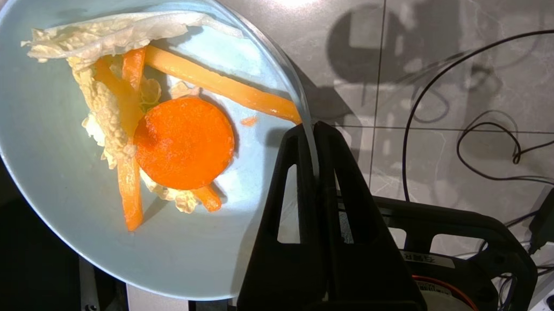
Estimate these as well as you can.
[request] If you measured straight from pixel x=382, y=162 to pixel x=469, y=126 with a ruler, what would you get? Answer in a sentence.
[reply] In the real scene, pixel x=382, y=162 and pixel x=469, y=126 are separated by 19.0 centimetres, point to point.
[request] If you measured straight from pixel x=400, y=78 to pixel x=462, y=95 with a ruler, what would you get? Answer in a sentence.
[reply] In the real scene, pixel x=400, y=78 and pixel x=462, y=95 are separated by 12.6 centimetres, point to point.
[request] If you measured straight from pixel x=379, y=42 to pixel x=385, y=183 with a ruler, what would you get? Answer in a sentence.
[reply] In the real scene, pixel x=379, y=42 and pixel x=385, y=183 are separated by 30.7 centimetres, point to point.
